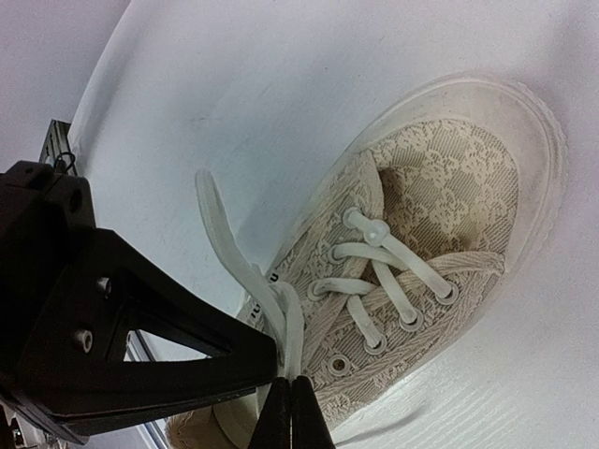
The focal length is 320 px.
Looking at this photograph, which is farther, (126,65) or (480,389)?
(126,65)

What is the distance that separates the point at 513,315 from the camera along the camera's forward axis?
128 millimetres

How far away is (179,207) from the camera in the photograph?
0.872 ft

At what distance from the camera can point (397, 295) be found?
10.7 centimetres

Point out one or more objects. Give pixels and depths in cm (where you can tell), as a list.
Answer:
- doubled lace strand [282,313]
- laced shoe [449,196]: 11.7 cm

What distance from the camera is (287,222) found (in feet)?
0.664

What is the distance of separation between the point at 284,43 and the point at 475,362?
0.781ft

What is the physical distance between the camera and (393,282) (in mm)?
109

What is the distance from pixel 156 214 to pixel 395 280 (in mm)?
242

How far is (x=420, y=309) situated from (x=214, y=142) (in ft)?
0.652

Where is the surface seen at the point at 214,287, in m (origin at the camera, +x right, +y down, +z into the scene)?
(-0.059, 0.047, 0.237)

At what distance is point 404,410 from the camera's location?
0.154 meters

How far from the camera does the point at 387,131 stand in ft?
0.392

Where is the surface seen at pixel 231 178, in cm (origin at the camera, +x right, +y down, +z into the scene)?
(-4.5, -3.4, 23.2)

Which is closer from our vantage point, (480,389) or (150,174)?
(480,389)

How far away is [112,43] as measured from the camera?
40.4 centimetres

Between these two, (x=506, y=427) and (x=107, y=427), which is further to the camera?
(x=506, y=427)

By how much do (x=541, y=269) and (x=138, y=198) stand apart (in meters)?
0.336
